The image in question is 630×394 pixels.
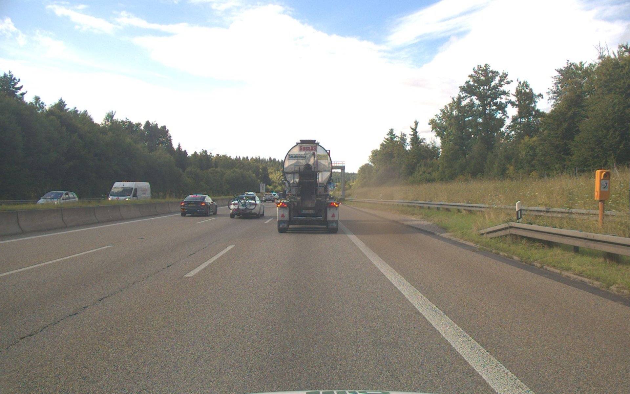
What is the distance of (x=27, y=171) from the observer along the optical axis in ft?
192

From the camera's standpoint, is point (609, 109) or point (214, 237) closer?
point (214, 237)

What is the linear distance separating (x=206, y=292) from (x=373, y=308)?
8.69 ft

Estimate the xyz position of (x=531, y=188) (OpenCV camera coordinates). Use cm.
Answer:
(1059, -23, 2655)

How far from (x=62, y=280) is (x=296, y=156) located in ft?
41.5

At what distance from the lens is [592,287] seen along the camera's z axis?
9.12 meters

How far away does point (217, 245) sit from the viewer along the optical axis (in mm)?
15842

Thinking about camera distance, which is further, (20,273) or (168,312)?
(20,273)

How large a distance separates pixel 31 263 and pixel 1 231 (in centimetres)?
813

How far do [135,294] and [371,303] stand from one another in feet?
11.8

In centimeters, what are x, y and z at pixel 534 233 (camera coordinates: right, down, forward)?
(533, 94, 1321)

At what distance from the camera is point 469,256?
13.1 meters

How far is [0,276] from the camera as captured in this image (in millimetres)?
9718

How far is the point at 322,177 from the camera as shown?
21.2 meters

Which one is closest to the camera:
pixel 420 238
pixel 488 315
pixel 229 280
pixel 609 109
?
pixel 488 315

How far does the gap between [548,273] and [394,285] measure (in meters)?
3.80

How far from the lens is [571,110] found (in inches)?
2907

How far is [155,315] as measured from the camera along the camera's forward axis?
670 centimetres

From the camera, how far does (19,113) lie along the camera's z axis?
62718mm

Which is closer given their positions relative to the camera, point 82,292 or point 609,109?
point 82,292

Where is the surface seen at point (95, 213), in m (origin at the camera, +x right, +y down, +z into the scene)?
(-11.24, 0.92, 26.53)

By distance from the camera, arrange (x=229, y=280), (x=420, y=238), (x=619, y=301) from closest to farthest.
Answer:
1. (x=619, y=301)
2. (x=229, y=280)
3. (x=420, y=238)

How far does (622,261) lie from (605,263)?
0.34 metres
